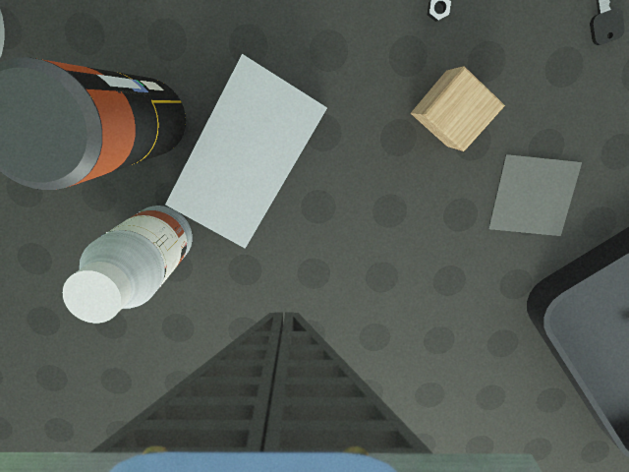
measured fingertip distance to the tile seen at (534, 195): 26 cm
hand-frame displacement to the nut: 9 cm right, then 12 cm up, then 18 cm forward
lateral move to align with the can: 8 cm left
